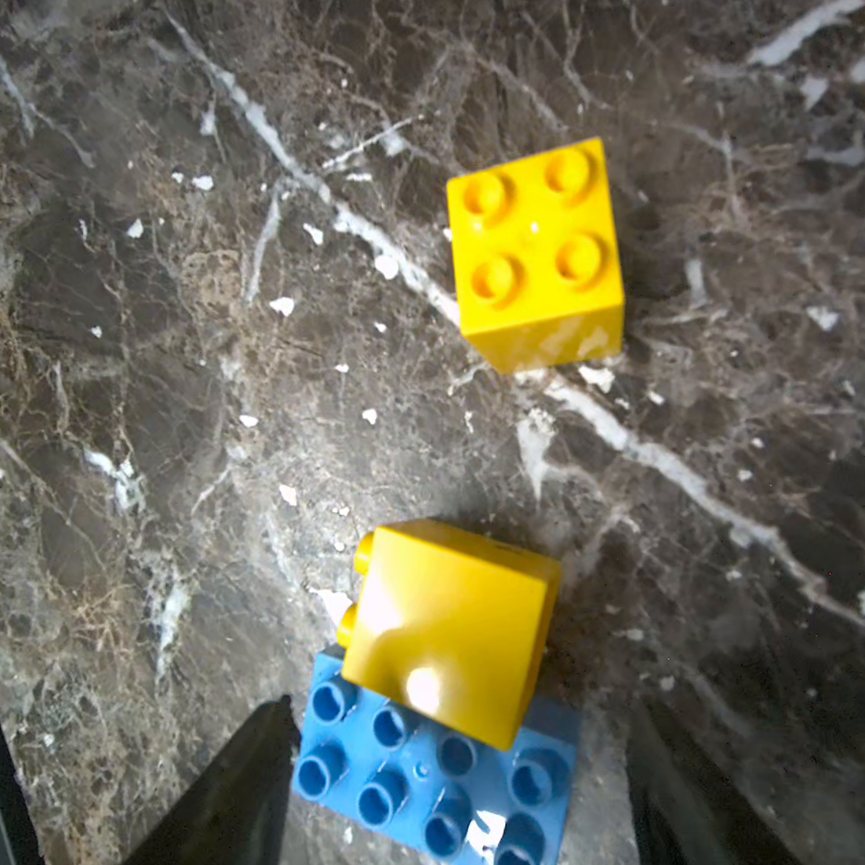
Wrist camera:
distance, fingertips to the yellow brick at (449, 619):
2.0 centimeters
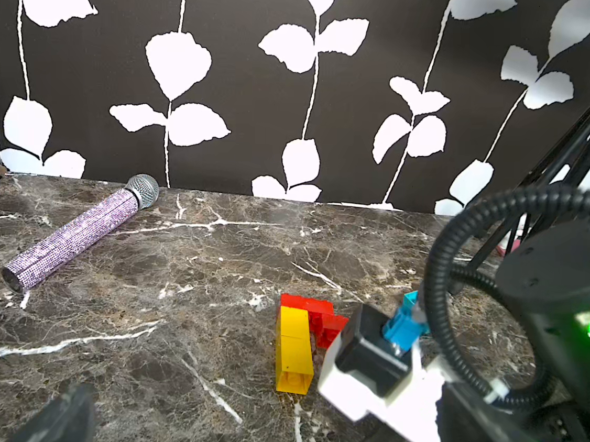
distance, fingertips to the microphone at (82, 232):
41.0 centimeters
